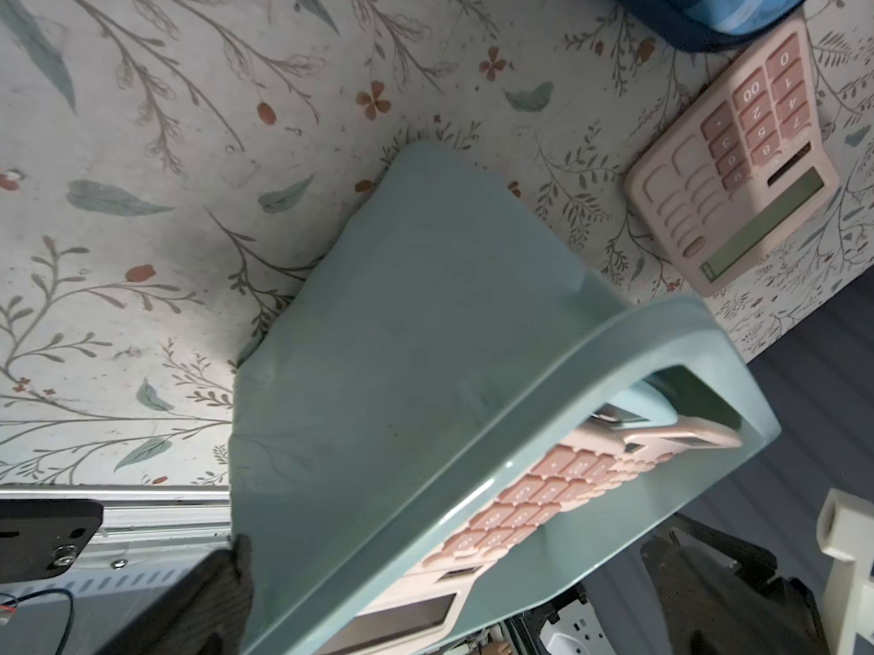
Which way, left or right, should you tell someone standing behind the camera and facing the same way to turn so the pink calculator at <735, 176> is straight ahead?
A: left B: right

B

Which direction, right or left as seen by the camera, moves the floral-printed white table covering at <121, 113> horizontally farther from the pink calculator at <735, 176>?
A: right B: left

B

Lowering the maximum range of a depth filter until one of the pink calculator at <735, 176> or the floral-printed white table covering at <121, 113> is dropped, which goes first?
A: the pink calculator B: the floral-printed white table covering

A

